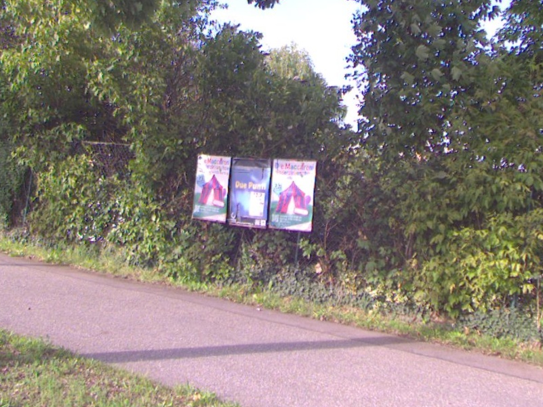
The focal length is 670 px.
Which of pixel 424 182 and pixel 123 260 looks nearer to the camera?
pixel 424 182

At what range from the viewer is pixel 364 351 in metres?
6.37

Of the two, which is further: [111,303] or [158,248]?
[158,248]

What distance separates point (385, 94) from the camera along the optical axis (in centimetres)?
800

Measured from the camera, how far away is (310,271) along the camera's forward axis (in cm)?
843

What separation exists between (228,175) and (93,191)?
2.45 m

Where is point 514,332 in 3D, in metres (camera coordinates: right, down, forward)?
(2.55, 1.30, 6.97)

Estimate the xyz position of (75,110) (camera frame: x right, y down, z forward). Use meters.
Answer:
(-3.45, -1.58, 11.81)

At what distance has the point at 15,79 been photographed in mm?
12315

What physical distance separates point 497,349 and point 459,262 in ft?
3.36

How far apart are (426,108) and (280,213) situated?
2218mm

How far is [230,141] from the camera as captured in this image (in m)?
10.0

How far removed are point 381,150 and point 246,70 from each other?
225cm

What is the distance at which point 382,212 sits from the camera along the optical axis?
7.94 meters

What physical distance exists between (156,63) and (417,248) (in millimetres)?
4823

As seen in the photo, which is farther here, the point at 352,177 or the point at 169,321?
the point at 352,177

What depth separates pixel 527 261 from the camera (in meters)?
6.78

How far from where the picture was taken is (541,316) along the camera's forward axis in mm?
7084

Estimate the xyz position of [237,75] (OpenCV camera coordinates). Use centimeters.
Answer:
(-48, -173, 944)

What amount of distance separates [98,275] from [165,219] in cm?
120

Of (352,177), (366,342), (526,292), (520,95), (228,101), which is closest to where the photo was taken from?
(366,342)

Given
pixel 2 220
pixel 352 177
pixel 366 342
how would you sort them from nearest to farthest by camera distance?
pixel 366 342 → pixel 352 177 → pixel 2 220

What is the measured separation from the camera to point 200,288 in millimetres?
8691
